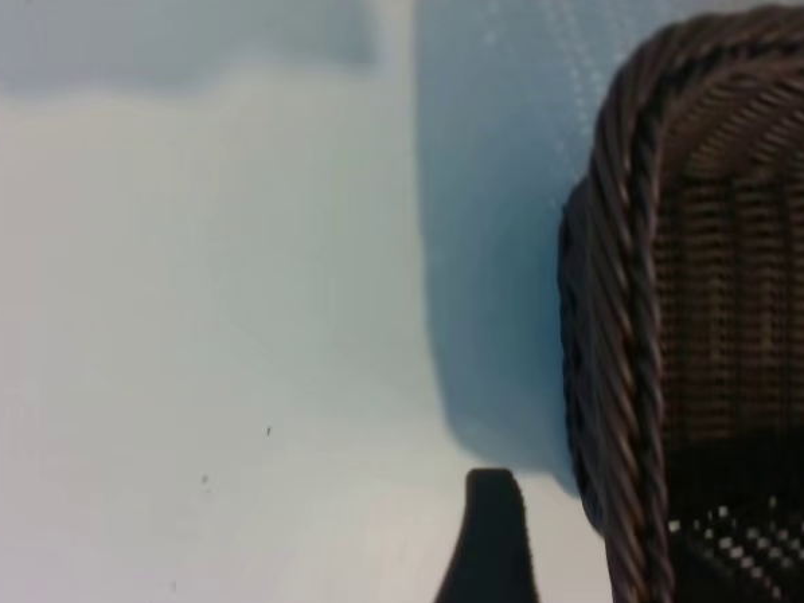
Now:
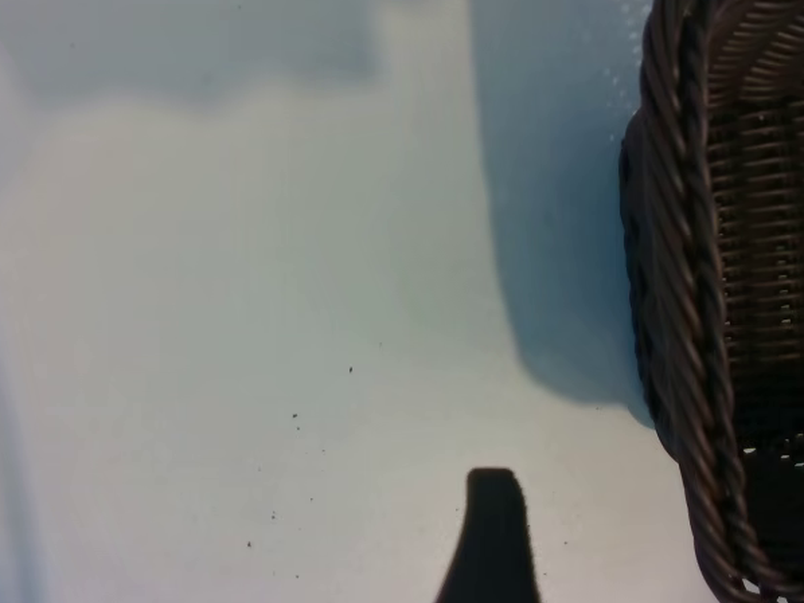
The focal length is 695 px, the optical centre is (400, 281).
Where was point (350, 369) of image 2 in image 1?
[272, 429]
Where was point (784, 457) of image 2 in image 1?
[708, 532]
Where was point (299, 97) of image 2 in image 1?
[235, 138]
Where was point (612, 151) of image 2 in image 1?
[557, 215]
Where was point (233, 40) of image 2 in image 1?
[166, 73]
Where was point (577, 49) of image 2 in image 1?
[528, 109]
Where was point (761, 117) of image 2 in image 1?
[704, 192]
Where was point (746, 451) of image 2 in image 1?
[672, 529]
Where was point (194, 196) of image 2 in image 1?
[112, 237]
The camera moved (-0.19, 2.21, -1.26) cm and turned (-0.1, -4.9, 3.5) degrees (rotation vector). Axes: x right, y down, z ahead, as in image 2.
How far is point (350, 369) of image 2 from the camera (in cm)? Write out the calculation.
Same point in image 1: (272, 429)
Lens distortion: small
With the camera's turn undone = (272, 429) rotated by (0.1, 4.9, -3.5) degrees = (342, 432)
Disparity in y = 432 - 369 = 63 px
Pixels from centre = 432 - 281 = 151 px
Depth = (focal length * move down - pixels from centre * move ahead) / disparity = (695 * 2.21 - 151 * (-1.26)) / 63 = (1535.95 - (-190.26)) / 63 = 1726.21 / 63 = 27.4 cm
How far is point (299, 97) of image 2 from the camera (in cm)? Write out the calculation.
Same point in image 1: (235, 138)
Lens distortion: small
With the camera's turn undone = (235, 138) rotated by (0.1, 4.9, -3.5) degrees = (288, 148)
Disparity in y = 148 - 97 = 51 px
Pixels from centre = 148 - 281 = -133 px
Depth = (focal length * move down - pixels from centre * move ahead) / disparity = (695 * 2.21 - (-133) * (-1.26)) / 51 = (1535.95 - 167.58) / 51 = 1368.37 / 51 = 26.8 cm
